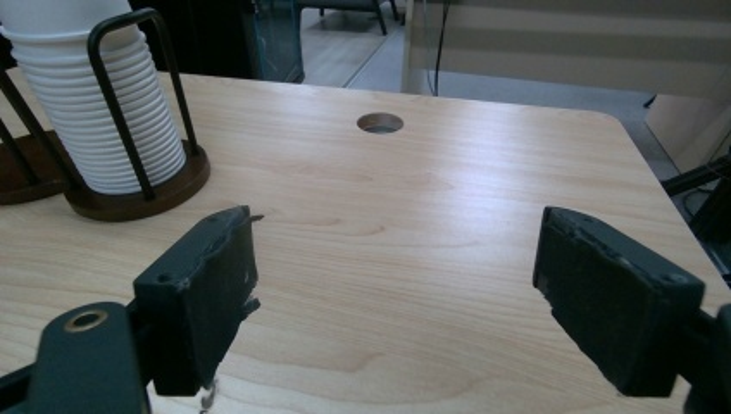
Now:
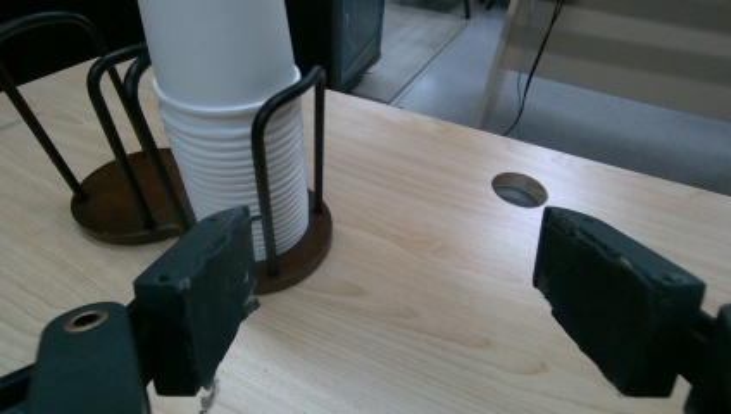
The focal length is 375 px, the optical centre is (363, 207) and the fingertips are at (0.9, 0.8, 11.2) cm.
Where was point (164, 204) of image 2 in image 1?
[50, 167]
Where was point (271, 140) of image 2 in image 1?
[113, 68]
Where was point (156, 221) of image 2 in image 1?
[40, 179]
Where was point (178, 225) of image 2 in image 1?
[64, 180]
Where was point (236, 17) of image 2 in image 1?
out of view
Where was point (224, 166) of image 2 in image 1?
[75, 93]
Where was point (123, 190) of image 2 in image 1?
[9, 162]
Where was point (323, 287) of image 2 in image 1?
[200, 206]
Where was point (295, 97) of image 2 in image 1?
[127, 24]
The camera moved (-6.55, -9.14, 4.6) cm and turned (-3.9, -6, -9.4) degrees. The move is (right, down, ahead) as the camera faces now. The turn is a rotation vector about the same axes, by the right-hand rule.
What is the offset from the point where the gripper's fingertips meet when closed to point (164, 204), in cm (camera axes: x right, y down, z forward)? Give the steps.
Match in image 1: (50, 167)
Lens distortion: small
Without the rotation = (50, 167) rotated by (3.9, 6, 9.4) degrees = (119, 100)
Parallax in y = 100 - 204 = -104 px
Pixels from centre = 100 - 207 = -107 px
Depth = (focal length * move down - pixels from centre * move ahead) / parallax = (375 * (-9.14) - (-107) * 4.6) / (-104) = (-3427.5 - (-492.2)) / (-104) = -2935.3 / (-104) = 28.2 cm
Right of the camera = (x - centre x) * depth / focal length = (164 - 363) * 28.2 / 375 = -15.0 cm
Down from the camera = (y - centre y) * depth / focal length = (204 - 207) * 28.2 / 375 = -0.2 cm
From the fingertips = (right, down, depth) - fingertips = (-15.0, -0.2, 28.2) - (0.9, 0.8, 11.2) = (-15.9, -1.0, 17.0) cm
If I closed now, would that point be between the fingertips? no
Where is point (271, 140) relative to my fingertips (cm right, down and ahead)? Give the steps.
Match in image 1: (113, 68)
Lens distortion: small
Without the rotation = (113, 68) rotated by (3.9, 6, 9.4) degrees = (186, 12)
Parallax in y = 12 - 140 = -128 px
Pixels from centre = 12 - 207 = -195 px
Depth = (focal length * move down - pixels from centre * move ahead) / parallax = (375 * (-9.14) - (-195) * 4.6) / (-128) = (-3427.5 - (-897)) / (-128) = -2530.5 / (-128) = 19.8 cm
Right of the camera = (x - centre x) * depth / focal length = (271 - 363) * 19.8 / 375 = -4.9 cm
Down from the camera = (y - centre y) * depth / focal length = (140 - 207) * 19.8 / 375 = -3.5 cm
From the fingertips = (right, down, depth) - fingertips = (-4.9, -3.5, 19.8) - (0.9, 0.8, 11.2) = (-5.8, -4.3, 8.6) cm
If I closed now, would that point be between the fingertips? no
